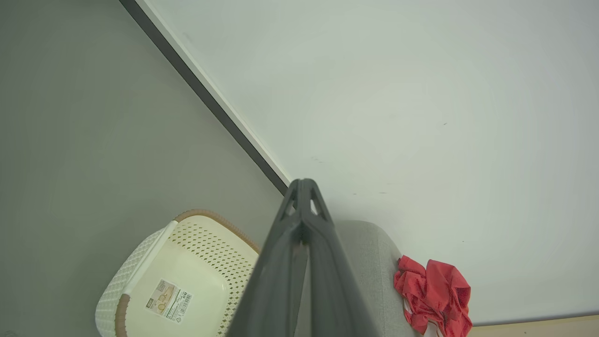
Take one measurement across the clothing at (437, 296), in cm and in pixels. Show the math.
Actual size ≈ 16.5 cm
Edge pixels: (401, 296), (470, 296)
Size in the image = 470 - 401 = 69 px
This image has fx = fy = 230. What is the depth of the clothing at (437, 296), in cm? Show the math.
Depth = focal length · actual size / size in the image = 230 · 16.5 / 69 = 55.0 cm
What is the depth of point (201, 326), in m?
0.475
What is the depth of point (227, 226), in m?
0.443
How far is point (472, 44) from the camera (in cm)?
48.8
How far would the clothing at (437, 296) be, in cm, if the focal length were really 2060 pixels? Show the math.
Depth = focal length · actual size / size in the image = 2060 · 16.5 / 69 = 492.6 cm
